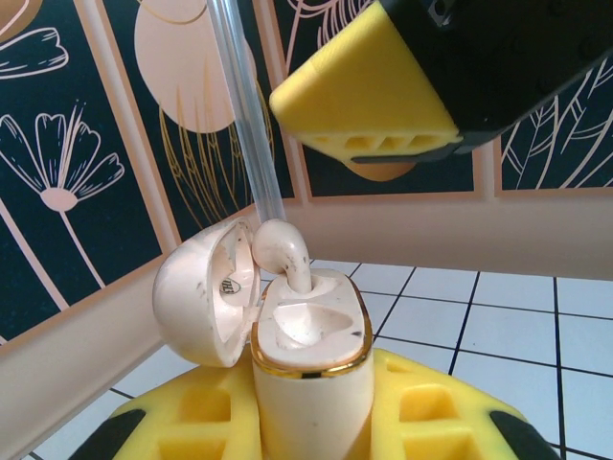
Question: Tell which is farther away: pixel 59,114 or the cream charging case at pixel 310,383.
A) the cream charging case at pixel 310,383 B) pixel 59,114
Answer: B) pixel 59,114

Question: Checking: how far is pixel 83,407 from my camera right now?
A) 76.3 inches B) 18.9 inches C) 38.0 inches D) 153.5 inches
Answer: B) 18.9 inches

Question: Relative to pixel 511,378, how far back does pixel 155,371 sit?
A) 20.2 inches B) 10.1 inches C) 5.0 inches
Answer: C) 5.0 inches

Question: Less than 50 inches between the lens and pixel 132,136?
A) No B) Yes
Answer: B) Yes

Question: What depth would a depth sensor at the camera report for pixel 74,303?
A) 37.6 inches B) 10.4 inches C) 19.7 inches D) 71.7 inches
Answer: C) 19.7 inches

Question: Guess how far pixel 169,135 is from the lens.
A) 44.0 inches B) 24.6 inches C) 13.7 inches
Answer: B) 24.6 inches

